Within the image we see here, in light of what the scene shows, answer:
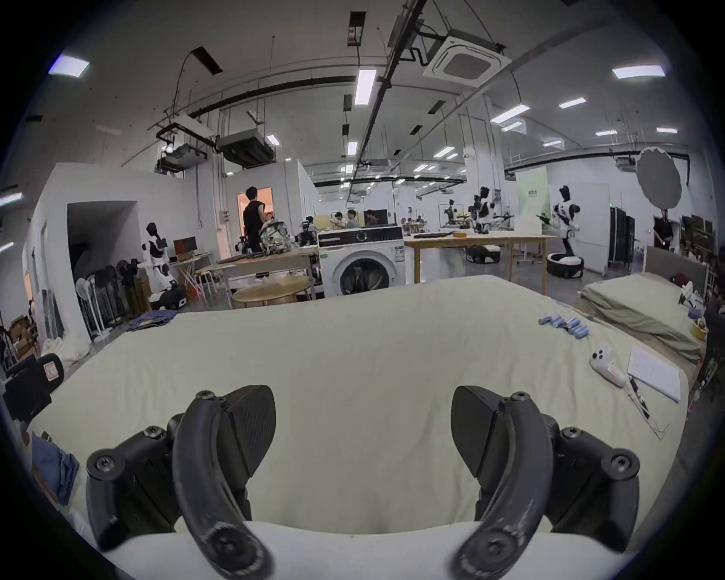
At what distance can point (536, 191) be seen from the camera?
3.37 metres

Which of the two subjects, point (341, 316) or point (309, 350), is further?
point (341, 316)

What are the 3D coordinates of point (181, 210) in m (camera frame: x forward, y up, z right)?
(4.070, 2.094, -4.766)

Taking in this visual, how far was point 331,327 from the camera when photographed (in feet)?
2.21

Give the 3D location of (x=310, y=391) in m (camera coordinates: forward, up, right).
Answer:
(0.399, -0.206, -0.105)

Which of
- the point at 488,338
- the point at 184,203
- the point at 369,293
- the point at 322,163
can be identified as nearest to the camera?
the point at 488,338

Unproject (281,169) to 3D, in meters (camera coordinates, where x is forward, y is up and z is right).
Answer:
(5.359, 3.526, -2.355)

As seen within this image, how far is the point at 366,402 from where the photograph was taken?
14.29 inches

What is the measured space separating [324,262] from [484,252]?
3.52 metres

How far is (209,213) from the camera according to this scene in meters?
4.69

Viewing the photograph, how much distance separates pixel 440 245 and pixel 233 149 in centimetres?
537.6

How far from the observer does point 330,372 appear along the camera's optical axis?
17.94 inches

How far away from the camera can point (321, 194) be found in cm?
766.7

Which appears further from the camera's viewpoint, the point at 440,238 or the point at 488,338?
the point at 440,238

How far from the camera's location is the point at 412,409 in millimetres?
334

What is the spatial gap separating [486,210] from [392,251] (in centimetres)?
332.8

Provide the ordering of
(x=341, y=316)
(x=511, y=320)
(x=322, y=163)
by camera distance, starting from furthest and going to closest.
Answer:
1. (x=322, y=163)
2. (x=341, y=316)
3. (x=511, y=320)

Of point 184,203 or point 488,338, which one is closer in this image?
point 488,338

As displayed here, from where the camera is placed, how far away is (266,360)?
508 millimetres

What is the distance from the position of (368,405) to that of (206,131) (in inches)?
211.13

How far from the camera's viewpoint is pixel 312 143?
23.917 ft

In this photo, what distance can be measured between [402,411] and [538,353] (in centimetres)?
36.6

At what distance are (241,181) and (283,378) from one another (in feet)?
22.48
